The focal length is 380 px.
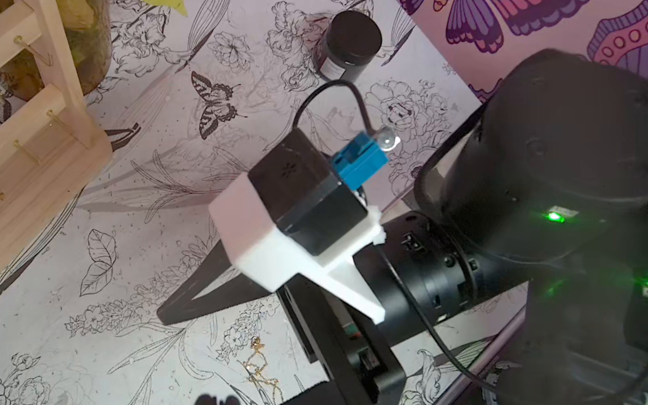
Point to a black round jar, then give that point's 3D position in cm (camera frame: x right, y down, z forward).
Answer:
(349, 43), at (2.7, -18.9, 50.9)

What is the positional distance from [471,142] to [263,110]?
1.127 feet

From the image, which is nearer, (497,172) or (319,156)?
(319,156)

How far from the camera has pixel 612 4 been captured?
0.534 metres

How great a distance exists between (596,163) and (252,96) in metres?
0.395

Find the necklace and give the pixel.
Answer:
(259, 364)

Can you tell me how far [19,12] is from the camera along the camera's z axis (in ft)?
0.714

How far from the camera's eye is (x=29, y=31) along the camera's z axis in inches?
8.90

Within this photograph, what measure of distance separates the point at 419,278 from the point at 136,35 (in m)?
0.440

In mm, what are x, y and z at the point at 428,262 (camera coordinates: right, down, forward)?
(51, 29, 220)

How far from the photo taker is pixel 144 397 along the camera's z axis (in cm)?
33.7

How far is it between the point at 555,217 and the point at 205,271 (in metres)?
0.158

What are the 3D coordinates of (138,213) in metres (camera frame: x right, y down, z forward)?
(-0.205, 0.011, 0.385)

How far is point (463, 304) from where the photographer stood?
0.754 ft

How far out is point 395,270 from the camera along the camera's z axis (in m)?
0.217

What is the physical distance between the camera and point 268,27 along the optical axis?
0.539 metres

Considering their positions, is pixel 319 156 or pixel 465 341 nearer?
pixel 319 156

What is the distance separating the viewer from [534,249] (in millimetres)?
192

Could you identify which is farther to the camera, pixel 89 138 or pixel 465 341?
pixel 465 341
